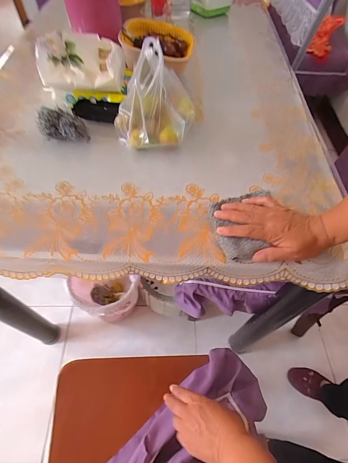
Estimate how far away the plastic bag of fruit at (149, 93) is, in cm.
47.1
